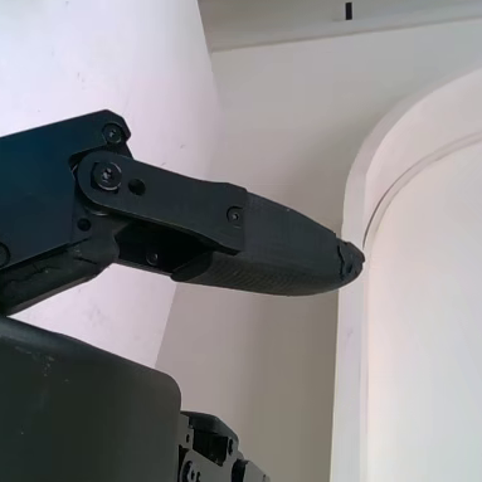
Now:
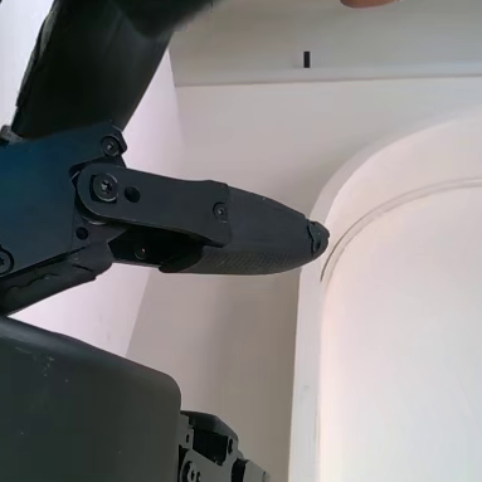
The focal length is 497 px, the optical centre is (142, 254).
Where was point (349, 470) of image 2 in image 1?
[400, 416]
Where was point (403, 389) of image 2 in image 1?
[455, 336]
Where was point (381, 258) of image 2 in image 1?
[430, 207]
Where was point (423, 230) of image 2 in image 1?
[475, 176]
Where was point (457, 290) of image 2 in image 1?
out of view
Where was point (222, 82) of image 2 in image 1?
[258, 44]
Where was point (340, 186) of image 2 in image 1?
[382, 136]
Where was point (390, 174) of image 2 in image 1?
[437, 120]
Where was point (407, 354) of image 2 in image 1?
[459, 301]
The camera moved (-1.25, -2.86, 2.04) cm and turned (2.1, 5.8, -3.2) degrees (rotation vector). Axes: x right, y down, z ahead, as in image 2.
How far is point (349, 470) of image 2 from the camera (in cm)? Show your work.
Same point in image 1: (400, 416)
Lens distortion: small
Corrected for the turn = (400, 416) rotated by (-2.1, -5.8, 3.2) degrees = (333, 441)
Parallax in y = 441 − 470 = -29 px
Pixels from centre = 441 − 254 = 187 px
Depth = (focal length × move down − pixels from centre × move ahead) / parallax = (497 × (-2.86) − 187 × 2.04) / (-29) = (-1421.42 − 381.48) / (-29) = -1802.9 / (-29) = 62.2 cm
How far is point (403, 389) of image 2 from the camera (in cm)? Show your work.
Same point in image 1: (455, 336)
Lens distortion: small
Corrected for the turn = (455, 336) rotated by (-2.1, -5.8, 3.2) degrees = (385, 365)
Parallax in y = 365 − 389 = -24 px
Pixels from centre = 365 − 254 = 111 px
Depth = (focal length × move down − pixels from centre × move ahead) / parallax = (497 × (-2.86) − 111 × 2.04) / (-24) = (-1421.42 − 226.44) / (-24) = -1647.86 / (-24) = 68.7 cm
